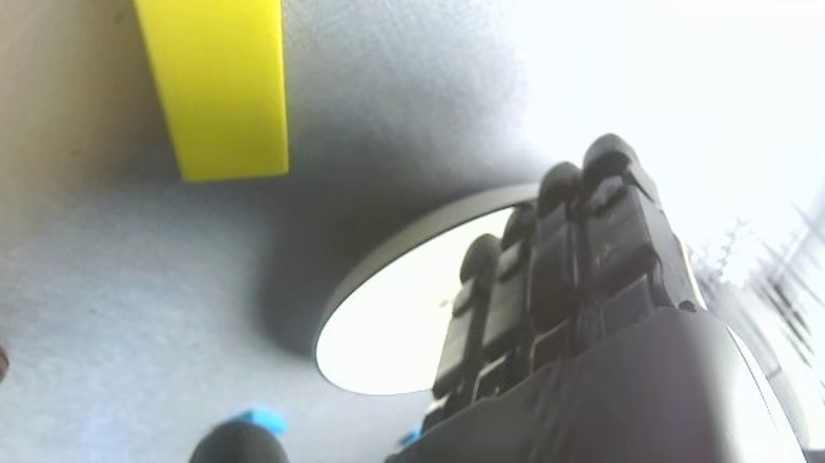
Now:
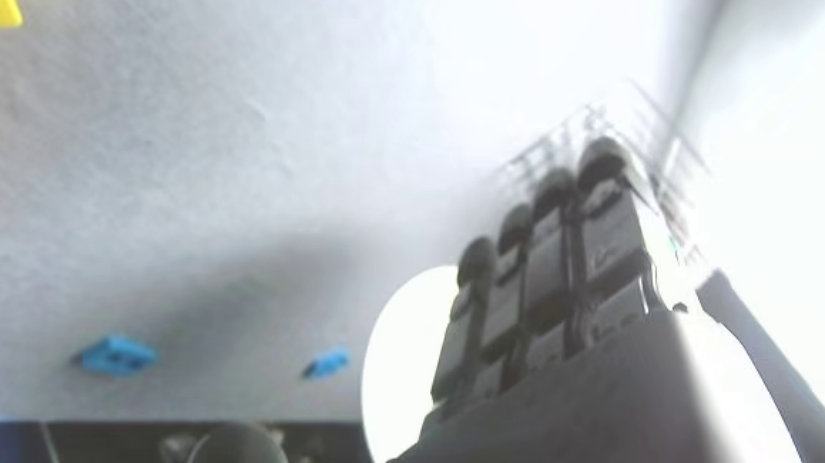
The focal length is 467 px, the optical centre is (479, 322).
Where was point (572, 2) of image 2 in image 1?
[748, 133]
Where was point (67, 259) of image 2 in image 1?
[244, 348]
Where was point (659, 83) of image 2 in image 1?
[806, 198]
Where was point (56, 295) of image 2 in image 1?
[224, 375]
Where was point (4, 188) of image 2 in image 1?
[216, 292]
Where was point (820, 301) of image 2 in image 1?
out of view
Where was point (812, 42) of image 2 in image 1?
out of view
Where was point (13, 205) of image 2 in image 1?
[218, 305]
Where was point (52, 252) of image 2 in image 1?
[234, 342]
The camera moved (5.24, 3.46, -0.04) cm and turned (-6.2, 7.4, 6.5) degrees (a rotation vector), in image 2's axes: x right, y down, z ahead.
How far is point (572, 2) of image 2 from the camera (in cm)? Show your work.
In image 1: (748, 133)
Lens distortion: small
Without the rotation = (748, 133) rotated by (6.2, -7.4, -6.5) degrees = (660, 59)
Parallax in x = 660 − 572 = 88 px
Pixels from centre = 660 − 479 = 181 px
Depth = (focal length × move right − pixels from centre × move ahead) ÷ parallax = (467 × 5.24 − 181 × (-0.04)) ÷ 88 = (2447.08 − (-7.24)) ÷ 88 = 2454.32 ÷ 88 = 27.9 cm
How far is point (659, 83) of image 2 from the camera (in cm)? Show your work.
In image 1: (806, 198)
Lens distortion: small
Without the rotation = (806, 198) rotated by (6.2, -7.4, -6.5) degrees = (716, 122)
Parallax in x = 716 − 659 = 57 px
Pixels from centre = 716 − 479 = 237 px
Depth = (focal length × move right − pixels from centre × move ahead) ÷ parallax = (467 × 5.24 − 237 × (-0.04)) ÷ 57 = (2447.08 − (-9.48)) ÷ 57 = 2456.56 ÷ 57 = 43.1 cm
